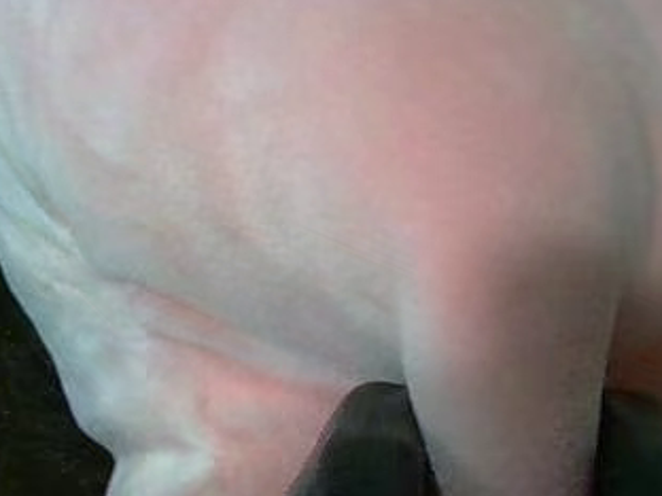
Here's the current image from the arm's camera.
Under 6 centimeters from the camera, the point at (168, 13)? No
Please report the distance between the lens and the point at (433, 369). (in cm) From the viewpoint of this photo, the point at (433, 369) is 7.9 centimeters away.
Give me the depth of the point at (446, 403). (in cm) The distance between the lens and the point at (446, 403) is 7.7 centimeters.
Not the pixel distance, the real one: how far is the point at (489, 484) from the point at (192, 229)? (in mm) The vector from the point at (489, 484) to the point at (192, 229) has a length of 48 millimeters.
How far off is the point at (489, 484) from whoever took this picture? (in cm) Seen from the camera, the point at (489, 484) lies at a depth of 7.4 centimeters.
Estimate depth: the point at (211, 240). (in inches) The point at (211, 240) is at a depth of 4.1 inches.
